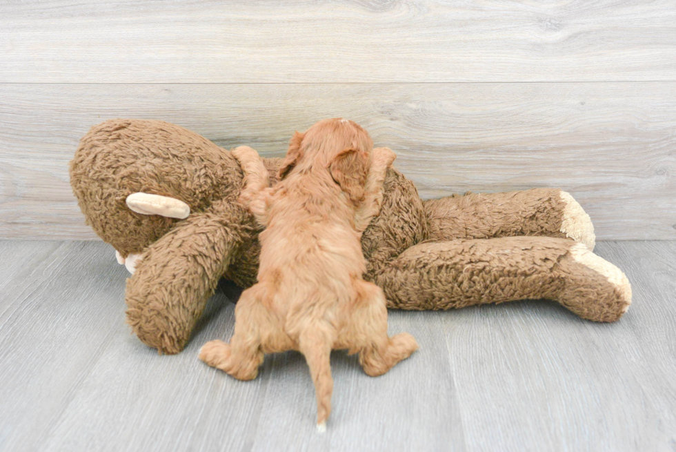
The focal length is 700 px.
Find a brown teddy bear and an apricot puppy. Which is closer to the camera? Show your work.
Brown teddy bear: pixel (401, 243), depth ≈ 87.3 cm
Apricot puppy: pixel (312, 259), depth ≈ 74.1 cm
Compare the depths: 74.1 < 87.3
Closer to the camera: apricot puppy
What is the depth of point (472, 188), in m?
0.996
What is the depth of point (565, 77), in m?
0.928
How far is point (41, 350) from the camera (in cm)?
81.6
